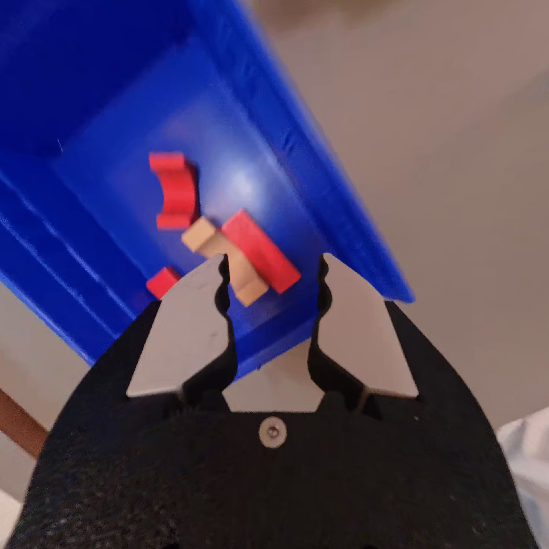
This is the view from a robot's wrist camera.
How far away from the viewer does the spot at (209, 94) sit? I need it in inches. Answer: It's about 8.3 inches away.
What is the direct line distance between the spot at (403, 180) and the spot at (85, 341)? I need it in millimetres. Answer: It comes to 308 millimetres.
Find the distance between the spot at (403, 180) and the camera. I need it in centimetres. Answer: Looks like 23.1 centimetres.
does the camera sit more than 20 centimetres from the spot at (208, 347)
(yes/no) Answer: no
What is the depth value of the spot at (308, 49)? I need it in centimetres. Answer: About 20.4 centimetres.
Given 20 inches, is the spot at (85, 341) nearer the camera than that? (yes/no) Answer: yes
